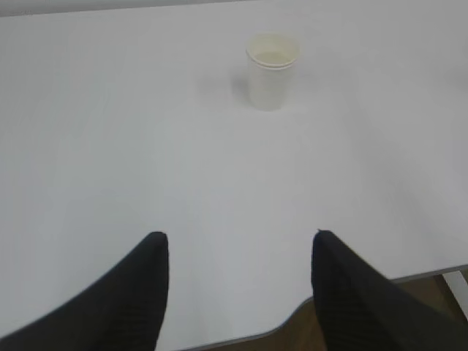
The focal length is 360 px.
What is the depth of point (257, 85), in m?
0.473
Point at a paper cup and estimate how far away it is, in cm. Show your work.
Pixel: (272, 53)
Endpoints: (272, 34), (272, 110)
Size in pixels = 110 - 34 = 76 px
Physical size: about 10.0 cm
Distance = focal length * physical size / size in pixels = 360 * 10.0 / 76 = 47.4 cm
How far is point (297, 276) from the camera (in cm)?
35.4
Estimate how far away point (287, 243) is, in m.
0.375
